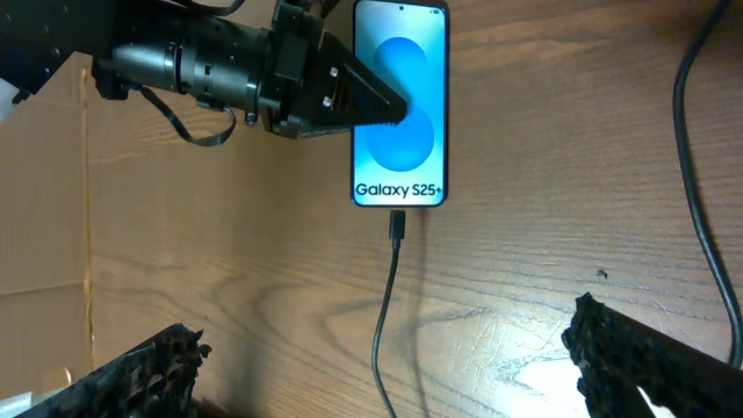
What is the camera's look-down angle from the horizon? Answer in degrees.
around 53 degrees
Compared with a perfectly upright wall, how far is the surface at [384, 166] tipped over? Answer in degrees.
around 55 degrees
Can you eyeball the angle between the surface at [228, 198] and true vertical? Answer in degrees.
around 90 degrees
